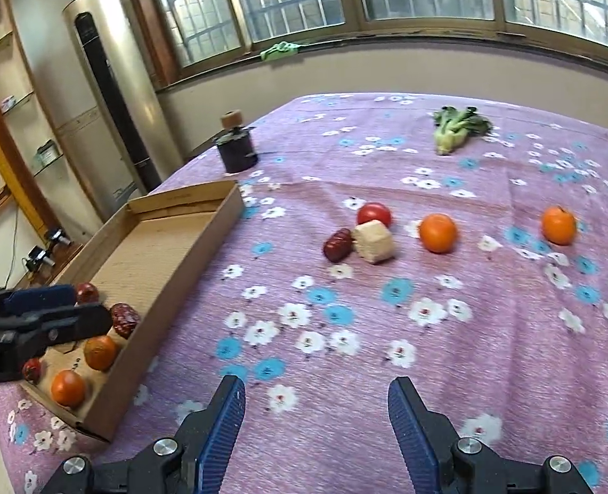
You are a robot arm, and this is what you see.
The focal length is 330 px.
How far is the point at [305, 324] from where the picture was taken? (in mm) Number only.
218
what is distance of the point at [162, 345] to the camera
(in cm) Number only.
23.5
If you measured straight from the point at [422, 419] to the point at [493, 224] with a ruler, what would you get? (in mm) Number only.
229
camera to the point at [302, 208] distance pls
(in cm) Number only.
33.8
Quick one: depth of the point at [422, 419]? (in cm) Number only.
7.9
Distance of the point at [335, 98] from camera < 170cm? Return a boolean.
True
